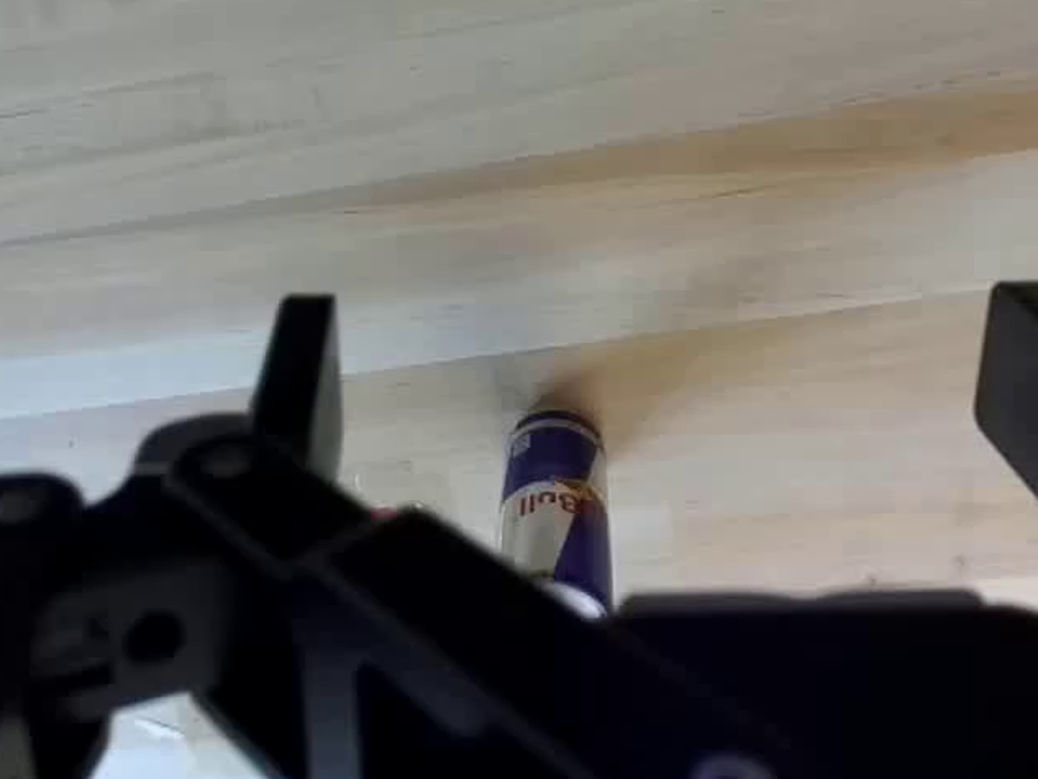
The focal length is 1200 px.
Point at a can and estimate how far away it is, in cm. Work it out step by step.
Location: (555, 492)
Edges: (499, 506), (608, 500)
Apparent span = √((608 − 499)² + (506 − 500)²) = 109 px
True span ≈ 5.2 cm
Distance = focal length × true span / apparent span = 1200 × 5.2 / 109 = 57.2 cm
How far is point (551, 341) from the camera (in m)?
0.599
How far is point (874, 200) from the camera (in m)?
0.554
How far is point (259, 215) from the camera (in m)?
0.590
